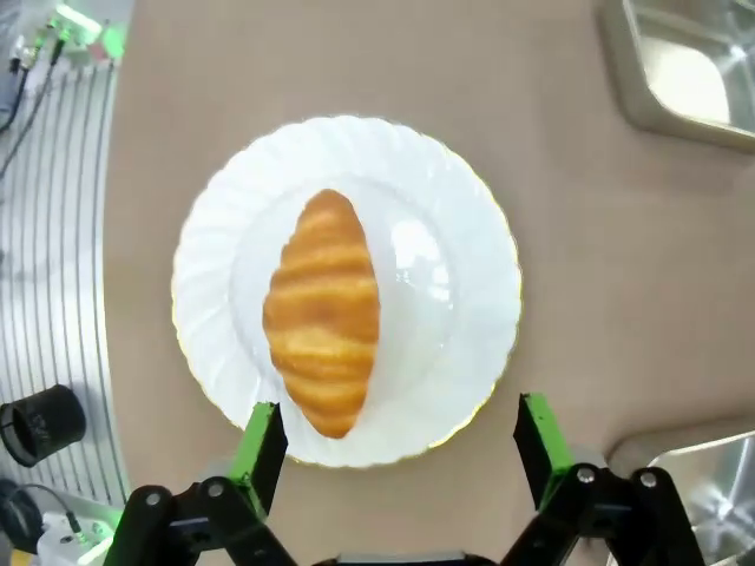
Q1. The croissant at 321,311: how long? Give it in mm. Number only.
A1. 142

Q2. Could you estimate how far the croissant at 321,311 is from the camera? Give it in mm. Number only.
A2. 222

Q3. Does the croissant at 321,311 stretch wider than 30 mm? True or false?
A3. True

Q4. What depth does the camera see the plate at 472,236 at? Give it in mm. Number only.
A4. 254

